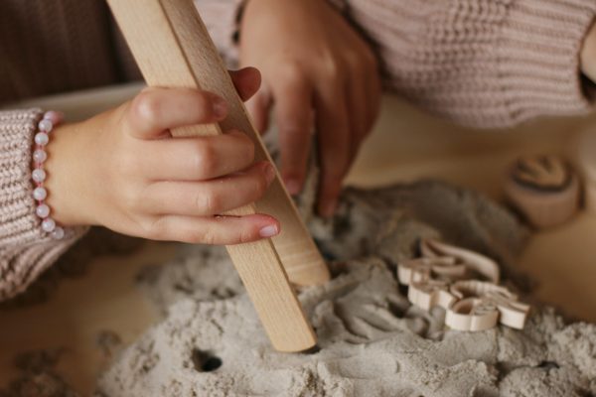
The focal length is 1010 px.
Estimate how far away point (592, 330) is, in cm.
44.3
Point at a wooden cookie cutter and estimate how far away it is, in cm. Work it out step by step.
Position in the image: (460, 290)
Endpoints: (403, 261), (524, 321)
Size in pixels = sqrt((524 - 403)^2 + (321 - 261)^2) = 135 px
Physical size: about 6.2 cm
Depth = focal length * physical size / size in pixels = 1010 * 6.2 / 135 = 46.4 cm
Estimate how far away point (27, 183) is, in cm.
43.5
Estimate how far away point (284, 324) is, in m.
0.43
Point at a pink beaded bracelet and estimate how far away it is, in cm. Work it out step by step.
Position in the image: (42, 175)
Endpoints: (44, 114), (47, 232)
Size in pixels = sqrt((47 - 44)^2 + (232 - 114)^2) = 118 px
Physical size: about 5.1 cm
Depth = focal length * physical size / size in pixels = 1010 * 5.1 / 118 = 43.7 cm
